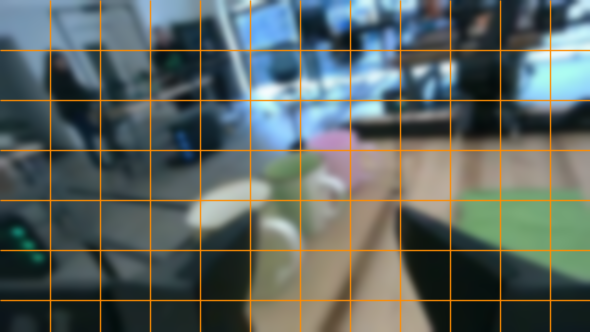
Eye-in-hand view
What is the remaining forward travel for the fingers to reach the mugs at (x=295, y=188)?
I'd say 25.4cm.

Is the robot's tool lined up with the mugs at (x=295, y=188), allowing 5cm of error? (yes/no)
No

